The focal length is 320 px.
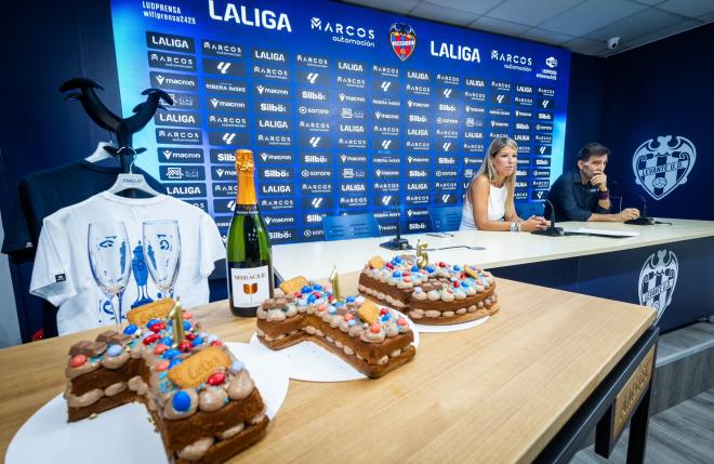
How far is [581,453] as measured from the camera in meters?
1.88

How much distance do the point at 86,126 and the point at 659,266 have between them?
4485 millimetres

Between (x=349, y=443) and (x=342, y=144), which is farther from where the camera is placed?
(x=342, y=144)

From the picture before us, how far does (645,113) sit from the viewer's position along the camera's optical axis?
4383 mm

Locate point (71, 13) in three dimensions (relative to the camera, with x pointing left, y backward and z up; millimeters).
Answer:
(2086, -2352, 1599)

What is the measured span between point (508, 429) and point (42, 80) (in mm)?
3365

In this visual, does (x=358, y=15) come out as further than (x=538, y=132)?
No

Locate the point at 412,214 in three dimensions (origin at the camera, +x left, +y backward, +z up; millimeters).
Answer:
(-670, -3863, 208)

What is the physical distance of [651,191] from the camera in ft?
14.4

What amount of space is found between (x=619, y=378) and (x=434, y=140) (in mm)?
3449

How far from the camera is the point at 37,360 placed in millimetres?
654

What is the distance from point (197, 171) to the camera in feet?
9.33

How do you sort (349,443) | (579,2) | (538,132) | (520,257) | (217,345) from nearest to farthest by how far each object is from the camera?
1. (349,443)
2. (217,345)
3. (520,257)
4. (579,2)
5. (538,132)

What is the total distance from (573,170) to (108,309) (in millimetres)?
3928

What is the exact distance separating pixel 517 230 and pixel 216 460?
2533 millimetres

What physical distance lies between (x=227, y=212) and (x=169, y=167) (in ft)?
1.98

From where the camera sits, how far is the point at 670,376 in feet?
7.20

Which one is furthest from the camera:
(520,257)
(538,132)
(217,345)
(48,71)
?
(538,132)

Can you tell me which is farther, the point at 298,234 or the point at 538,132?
the point at 538,132

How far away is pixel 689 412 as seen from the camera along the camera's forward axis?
7.17 ft

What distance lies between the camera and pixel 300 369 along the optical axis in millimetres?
605

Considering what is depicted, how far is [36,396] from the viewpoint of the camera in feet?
1.75

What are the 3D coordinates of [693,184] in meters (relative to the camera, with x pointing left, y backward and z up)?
(-4.11, -3.92, 0.58)
